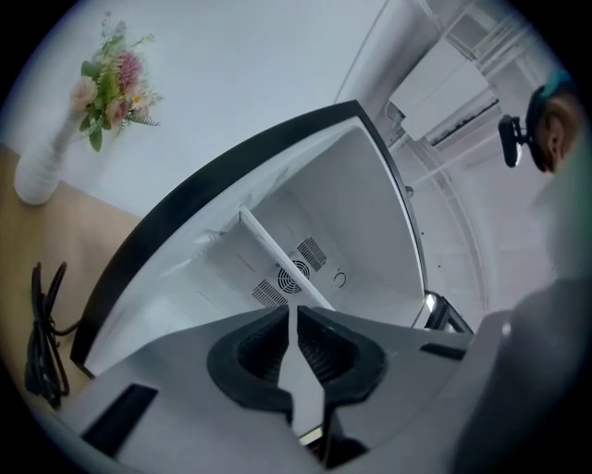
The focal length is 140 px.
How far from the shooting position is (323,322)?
76 mm

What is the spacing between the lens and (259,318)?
3.10 inches

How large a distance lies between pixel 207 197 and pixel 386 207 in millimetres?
207

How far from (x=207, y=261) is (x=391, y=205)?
334mm

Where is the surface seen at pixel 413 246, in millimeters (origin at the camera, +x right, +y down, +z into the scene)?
(182, 15, 179)

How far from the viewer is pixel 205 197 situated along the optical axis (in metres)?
0.074

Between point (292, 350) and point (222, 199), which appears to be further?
point (292, 350)

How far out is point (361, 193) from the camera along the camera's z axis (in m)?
0.189

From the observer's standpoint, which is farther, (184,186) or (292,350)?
(292,350)

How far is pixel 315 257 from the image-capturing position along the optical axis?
1.152 feet

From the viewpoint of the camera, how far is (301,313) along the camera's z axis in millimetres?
96

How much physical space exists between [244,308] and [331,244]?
0.873 feet

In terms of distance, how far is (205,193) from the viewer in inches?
2.90

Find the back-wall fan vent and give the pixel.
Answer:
[290, 275]

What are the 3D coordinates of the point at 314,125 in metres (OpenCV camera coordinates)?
(0.015, -0.095, 0.100)

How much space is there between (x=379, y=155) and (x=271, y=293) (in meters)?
0.326

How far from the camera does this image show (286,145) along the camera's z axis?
9.2 centimetres
